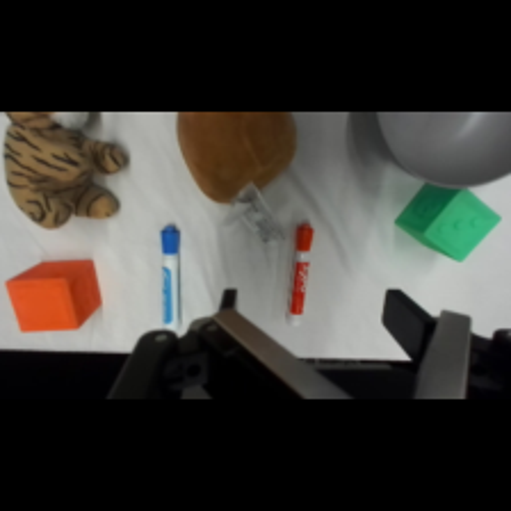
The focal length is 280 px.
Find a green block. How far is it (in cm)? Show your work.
Location: (448, 220)
Edges: (418, 195), (475, 243)
Apparent size = sqrt((475 - 418)^2 + (243 - 195)^2) = 75 px
Actual size: about 7.2 cm
Distance from the camera = focal length * actual size / apparent size = 280 * 7.2 / 75 = 26.9 cm
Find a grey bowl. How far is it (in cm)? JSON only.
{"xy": [439, 142], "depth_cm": 26.9}
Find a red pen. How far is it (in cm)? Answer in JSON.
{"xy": [299, 270], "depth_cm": 31.1}
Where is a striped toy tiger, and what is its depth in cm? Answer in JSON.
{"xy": [51, 167], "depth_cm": 22.9}
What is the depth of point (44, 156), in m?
0.225
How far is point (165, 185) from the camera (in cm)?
28.5
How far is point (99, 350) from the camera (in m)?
0.344
